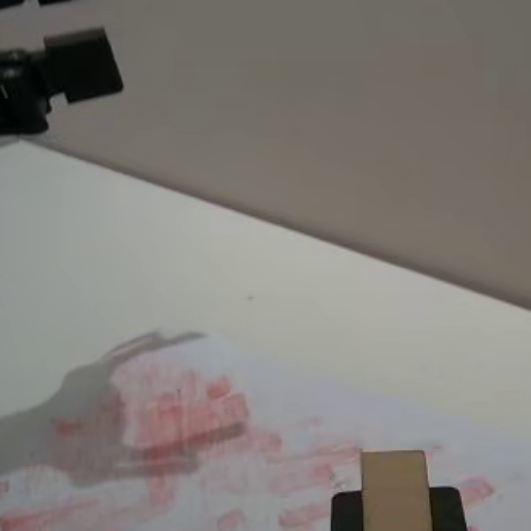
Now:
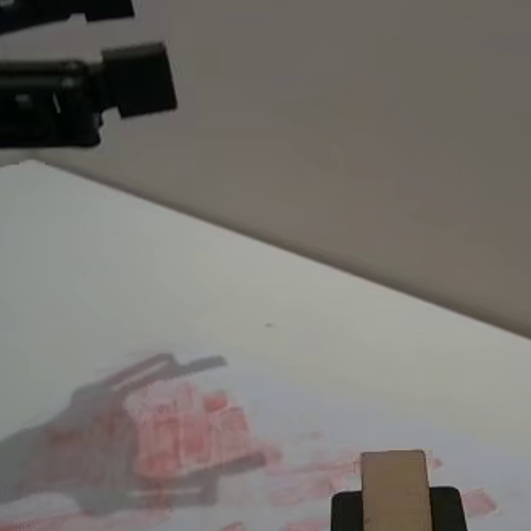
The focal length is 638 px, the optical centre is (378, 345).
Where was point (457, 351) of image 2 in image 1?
[455, 327]
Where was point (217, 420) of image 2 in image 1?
[219, 407]
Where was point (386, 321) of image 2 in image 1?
[383, 299]
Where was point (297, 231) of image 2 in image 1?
[294, 207]
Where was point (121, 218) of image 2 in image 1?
[118, 199]
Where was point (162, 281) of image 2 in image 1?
[160, 264]
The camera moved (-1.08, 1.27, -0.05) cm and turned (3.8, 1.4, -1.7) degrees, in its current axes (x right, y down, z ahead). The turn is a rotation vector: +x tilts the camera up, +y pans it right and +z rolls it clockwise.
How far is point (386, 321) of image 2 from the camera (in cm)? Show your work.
Same point in image 1: (383, 299)
Lens distortion: small
With the camera's turn undone = (383, 299) rotated by (-3.8, -1.4, 1.7) degrees = (368, 341)
Shift in y = 341 - 321 = 20 px
Pixels from centre = 341 - 345 = -4 px
Depth = (focal length * move down - pixels from centre * move ahead) / shift = (638 * 1.27 - (-4) * (-0.05)) / 20 = (810.26 - 0.2) / 20 = 810.06 / 20 = 40.5 cm
